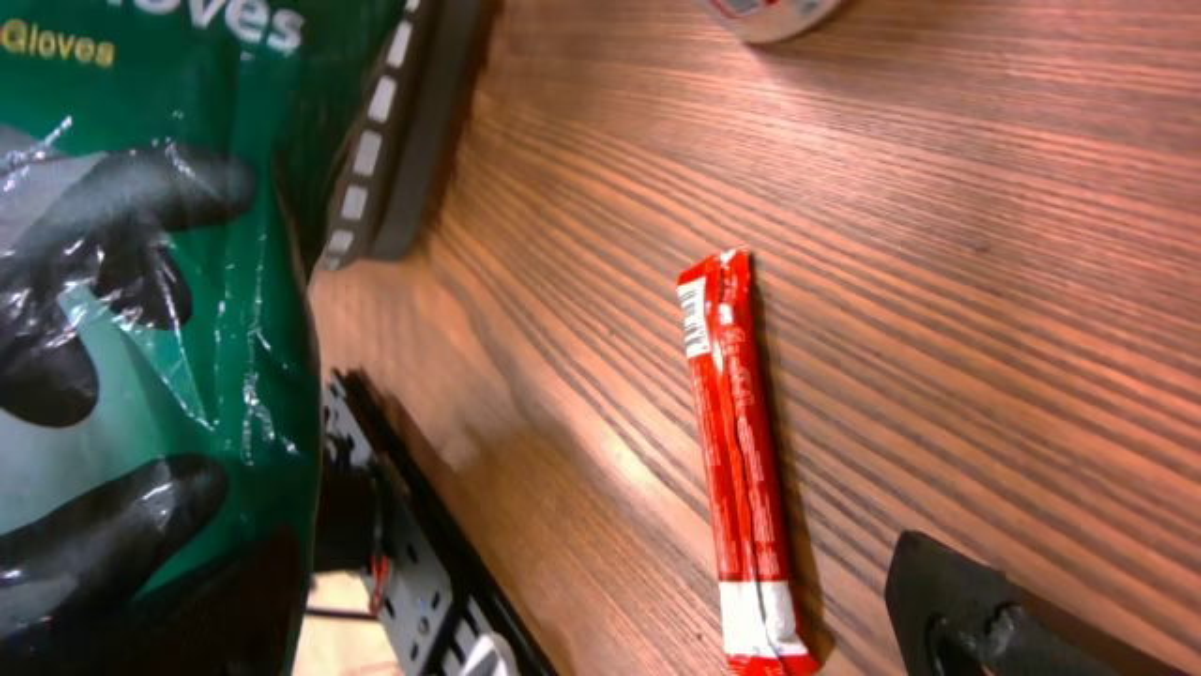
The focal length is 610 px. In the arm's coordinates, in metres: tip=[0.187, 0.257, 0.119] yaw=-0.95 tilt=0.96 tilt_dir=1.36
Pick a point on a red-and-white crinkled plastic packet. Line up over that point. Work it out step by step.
Red-and-white crinkled plastic packet: pixel (760, 620)
Where the gripper would land: (892, 519)
Gap right in the picture: about -0.040 m
Gap up in the picture: about -0.033 m
Picture right, in the arm's axes = (cos(yaw), sin(yaw)) = (cos(-0.95), sin(-0.95)) = (0.582, -0.813)
Picture up, in the arm's axes = (-sin(yaw), cos(yaw)) = (0.813, 0.582)
Move = gap right * picture right + gap up * picture up = -0.040 * (0.582, -0.813) + (-0.033) * (0.813, 0.582) = (-0.050, 0.013) m
New position = tip + move = (0.187, 0.257) + (-0.050, 0.013) = (0.137, 0.270) m
Distance to move = sqrt((-0.050)^2 + 0.013^2) = 0.052 m
Already lined up (within 0.02 m)? 0.052 >= 0.02, so no
